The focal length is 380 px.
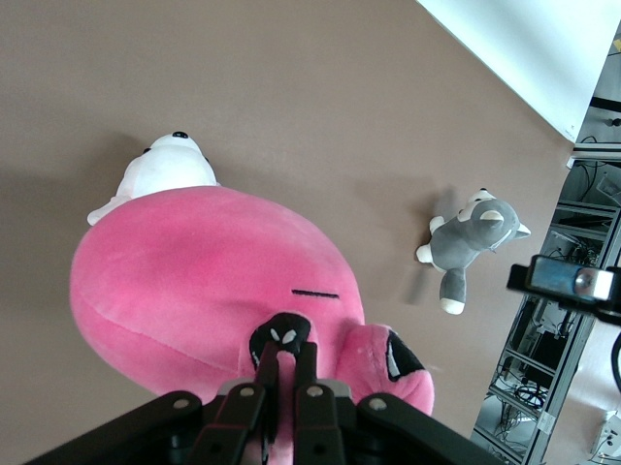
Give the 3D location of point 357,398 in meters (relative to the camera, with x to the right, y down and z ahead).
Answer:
(0.019, 0.071, 0.164)

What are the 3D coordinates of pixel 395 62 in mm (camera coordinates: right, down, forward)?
(149, -318, 682)

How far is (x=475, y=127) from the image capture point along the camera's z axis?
841mm

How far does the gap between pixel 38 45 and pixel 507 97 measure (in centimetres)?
90.1

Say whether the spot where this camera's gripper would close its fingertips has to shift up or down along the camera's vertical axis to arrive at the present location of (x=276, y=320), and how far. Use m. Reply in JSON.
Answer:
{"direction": "up", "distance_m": 0.026}

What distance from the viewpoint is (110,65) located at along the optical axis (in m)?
0.456

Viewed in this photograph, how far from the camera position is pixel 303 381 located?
0.128 metres

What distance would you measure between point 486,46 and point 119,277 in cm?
88.7

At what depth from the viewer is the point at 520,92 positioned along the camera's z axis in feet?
2.953

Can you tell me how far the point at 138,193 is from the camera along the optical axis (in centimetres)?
36.8

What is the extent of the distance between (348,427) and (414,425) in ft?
0.065

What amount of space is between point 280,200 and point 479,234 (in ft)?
1.333

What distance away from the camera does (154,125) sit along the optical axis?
49.7 centimetres

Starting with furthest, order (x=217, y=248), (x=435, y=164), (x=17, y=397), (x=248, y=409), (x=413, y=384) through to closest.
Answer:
(x=435, y=164) > (x=17, y=397) > (x=217, y=248) > (x=413, y=384) > (x=248, y=409)

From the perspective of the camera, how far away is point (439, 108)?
76.7 cm

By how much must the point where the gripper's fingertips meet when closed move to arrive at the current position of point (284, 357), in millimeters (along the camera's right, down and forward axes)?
(-1, -16, -22)

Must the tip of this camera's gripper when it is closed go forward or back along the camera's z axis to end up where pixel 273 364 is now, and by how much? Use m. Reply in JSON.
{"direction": "back", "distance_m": 0.024}

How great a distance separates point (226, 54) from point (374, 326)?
48.0 centimetres

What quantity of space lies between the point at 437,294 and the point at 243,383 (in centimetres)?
84.4

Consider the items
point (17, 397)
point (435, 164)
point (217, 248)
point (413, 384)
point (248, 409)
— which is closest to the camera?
point (248, 409)

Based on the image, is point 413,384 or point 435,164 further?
point 435,164

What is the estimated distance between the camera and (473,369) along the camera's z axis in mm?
1074

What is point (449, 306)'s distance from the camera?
80.4cm

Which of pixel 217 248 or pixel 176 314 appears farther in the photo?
pixel 217 248

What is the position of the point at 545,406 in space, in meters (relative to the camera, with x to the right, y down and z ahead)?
(0.991, 0.725, 1.589)

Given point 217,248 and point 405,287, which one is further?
point 405,287

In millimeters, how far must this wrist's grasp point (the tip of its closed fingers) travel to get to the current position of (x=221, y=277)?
57
